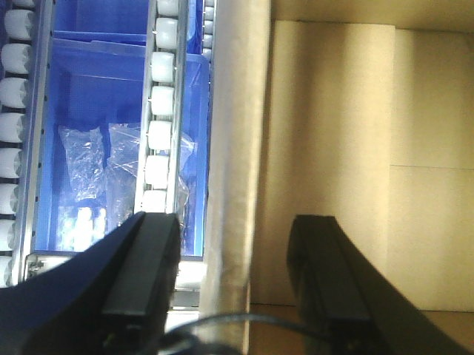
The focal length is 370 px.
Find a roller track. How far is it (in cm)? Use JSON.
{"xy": [159, 111], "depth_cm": 39.2}
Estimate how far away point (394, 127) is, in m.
0.344
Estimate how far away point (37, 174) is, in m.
0.396
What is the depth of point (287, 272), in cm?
32.7
